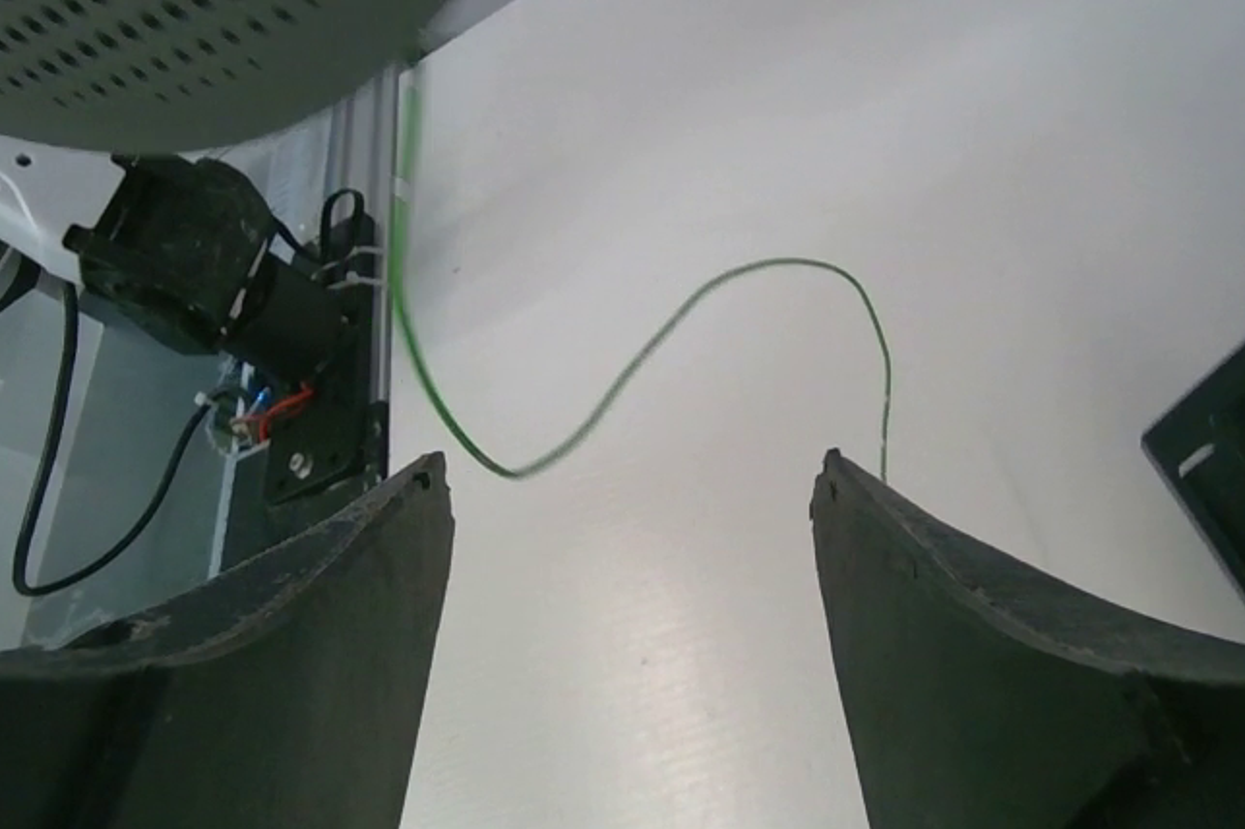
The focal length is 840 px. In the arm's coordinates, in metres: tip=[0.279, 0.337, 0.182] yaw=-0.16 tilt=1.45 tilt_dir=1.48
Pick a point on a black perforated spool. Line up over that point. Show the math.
Black perforated spool: pixel (101, 31)
Spot straight below the gripper: (901, 659)
Error right in the picture ≈ -0.012 m
Error up in the picture ≈ 0.020 m
Picture right, in the arm's axes = (cos(yaw), sin(yaw)) = (cos(-0.16), sin(-0.16)) = (0.987, -0.159)
Picture up, in the arm's axes = (-sin(yaw), cos(yaw)) = (0.159, 0.987)
Move = error right × picture right + error up × picture up = -0.012 × (0.987, -0.159) + 0.020 × (0.159, 0.987) = (-0.009, 0.022) m
Target = tip + move = (0.279, 0.337) + (-0.009, 0.022) = (0.270, 0.359) m
Length of the move = √((-0.009)² + 0.022²) = 0.024 m
Lined up already (within 0.02 m)? 0.024 ≥ 0.02, so no
